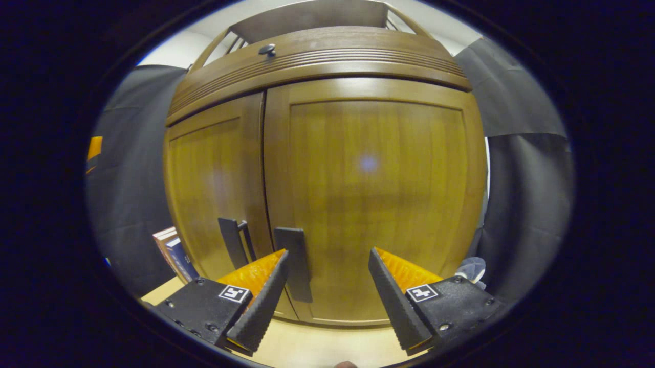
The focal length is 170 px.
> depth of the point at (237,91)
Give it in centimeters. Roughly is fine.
Roughly 15 cm from the viewpoint.
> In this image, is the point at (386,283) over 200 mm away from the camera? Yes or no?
No
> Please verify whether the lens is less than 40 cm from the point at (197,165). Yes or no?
Yes
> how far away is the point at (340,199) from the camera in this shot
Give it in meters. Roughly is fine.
0.18 m, roughly.
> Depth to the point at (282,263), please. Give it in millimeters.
That's 125 mm.
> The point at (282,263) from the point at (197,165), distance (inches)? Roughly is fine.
The distance is about 8 in.
